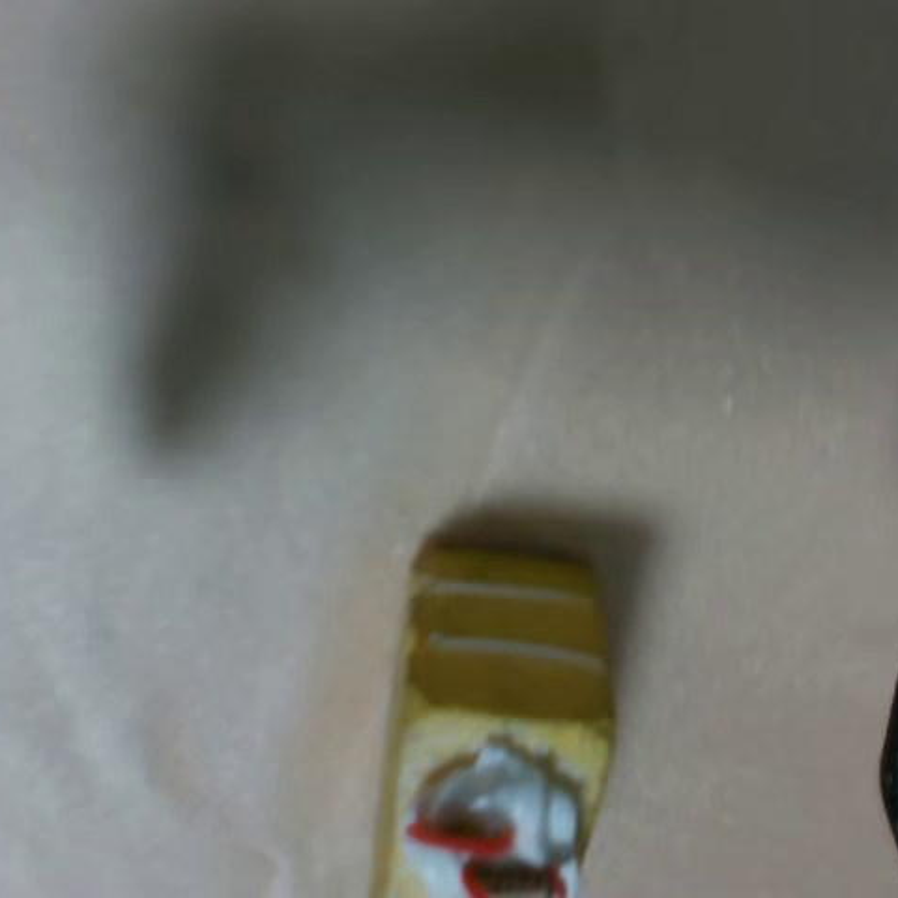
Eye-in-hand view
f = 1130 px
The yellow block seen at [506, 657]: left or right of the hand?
right

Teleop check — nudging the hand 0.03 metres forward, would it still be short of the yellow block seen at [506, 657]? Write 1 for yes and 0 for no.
0

